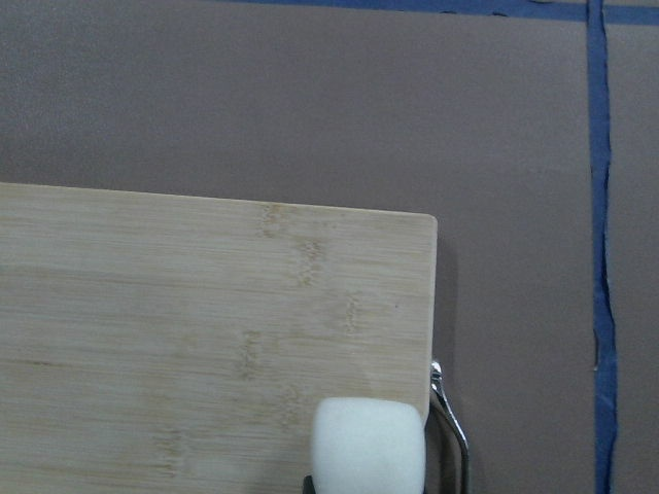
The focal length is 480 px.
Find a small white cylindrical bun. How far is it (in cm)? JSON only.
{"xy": [367, 442], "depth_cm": 14.0}
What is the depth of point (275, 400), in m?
0.184
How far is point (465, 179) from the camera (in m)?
0.216
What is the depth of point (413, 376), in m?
0.186
